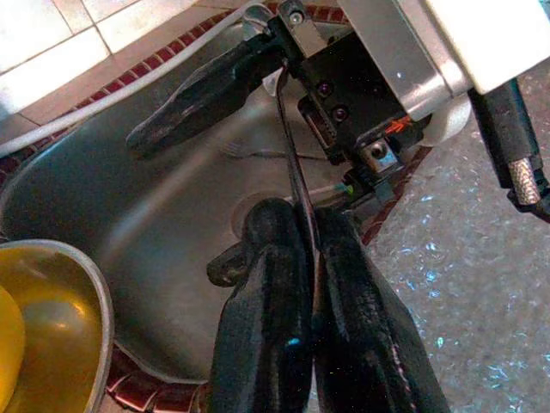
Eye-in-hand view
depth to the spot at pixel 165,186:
47.1 centimeters.
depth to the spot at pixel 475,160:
19.7 centimeters.
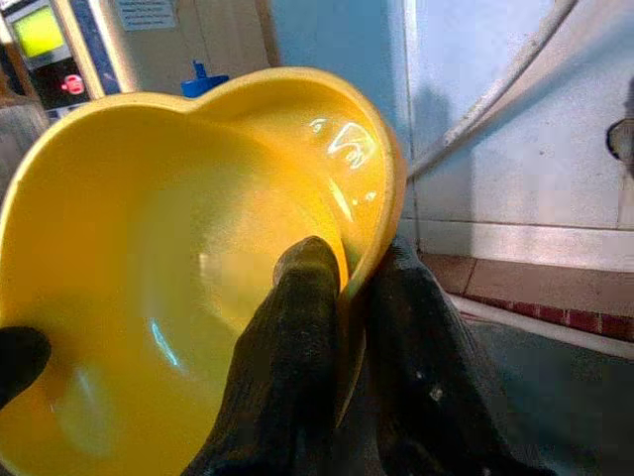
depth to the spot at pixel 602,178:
30.9 centimeters.
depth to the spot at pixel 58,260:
13.9 centimeters.
